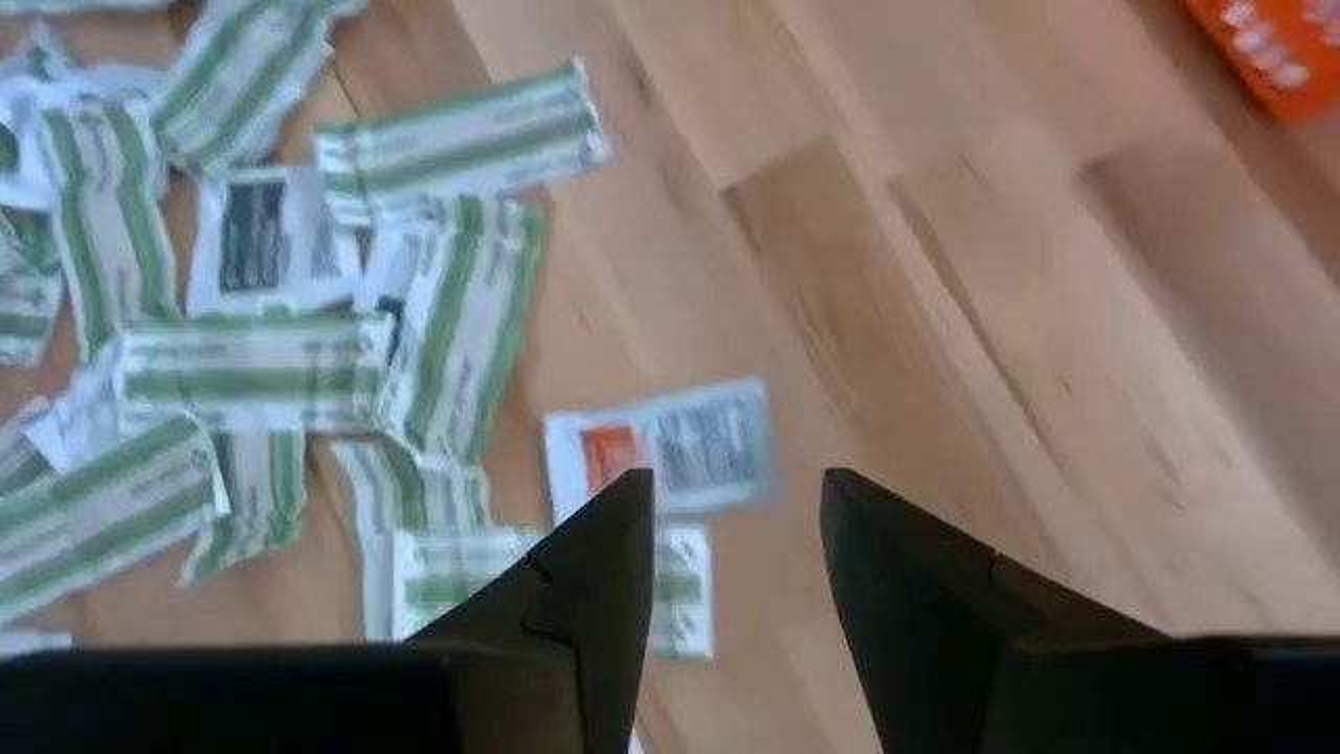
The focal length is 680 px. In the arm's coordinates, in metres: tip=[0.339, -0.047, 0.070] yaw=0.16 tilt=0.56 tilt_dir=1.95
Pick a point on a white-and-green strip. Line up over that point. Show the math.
White-and-green strip: at (463, 321)
Going straight down, the gripper lands at: (761, 497)
Offset right in the image ~ -0.085 m
Offset up in the image ~ 0.050 m
Image right, in the arm's axes = (cos(yaw), sin(yaw)) = (cos(0.16), sin(0.16)) = (0.987, 0.159)
Image up, in the arm's axes = (-sin(yaw), cos(yaw)) = (-0.159, 0.987)
Move = offset right * image right + offset up * image up = -0.085 * (0.987, 0.159) + 0.050 * (-0.159, 0.987) = (-0.092, 0.036) m
Goal = tip + move = (0.339, -0.047) + (-0.092, 0.036) = (0.247, -0.011) m
Distance to move = sqrt((-0.092)**2 + 0.036**2) = 0.099 m
Lined up to begin with (within 0.02 m)? 0.099 >= 0.02, so no
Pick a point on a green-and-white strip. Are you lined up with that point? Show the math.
Green-and-white strip: at (505, 139)
Going straight down, the gripper lands at: (761, 497)
Offset right in the image ~ -0.076 m
Offset up in the image ~ 0.108 m
Image right, in the arm's axes = (cos(yaw), sin(yaw)) = (cos(0.16), sin(0.16)) = (0.987, 0.159)
Image up, in the arm's axes = (-sin(yaw), cos(yaw)) = (-0.159, 0.987)
Move = offset right * image right + offset up * image up = -0.076 * (0.987, 0.159) + 0.108 * (-0.159, 0.987) = (-0.092, 0.095) m
Goal = tip + move = (0.339, -0.047) + (-0.092, 0.095) = (0.247, 0.048) m
Distance to move = sqrt((-0.092)**2 + 0.095**2) = 0.132 m
Lined up (within 0.02 m)? 0.132 >= 0.02, so no
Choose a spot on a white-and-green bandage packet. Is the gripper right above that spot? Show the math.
White-and-green bandage packet: at (109, 231)
Going straight down, the gripper lands at: (761, 497)
Offset right in the image ~ -0.203 m
Offset up in the image ~ 0.081 m
Image right, in the arm's axes = (cos(yaw), sin(yaw)) = (cos(0.16), sin(0.16)) = (0.987, 0.159)
Image up, in the arm's axes = (-sin(yaw), cos(yaw)) = (-0.159, 0.987)
Move = offset right * image right + offset up * image up = -0.203 * (0.987, 0.159) + 0.081 * (-0.159, 0.987) = (-0.213, 0.048) m
Goal = tip + move = (0.339, -0.047) + (-0.213, 0.048) = (0.126, 0.001) m
Distance to move = sqrt((-0.213)**2 + 0.048**2) = 0.218 m
Lined up (within 0.02 m)? 0.218 >= 0.02, so no
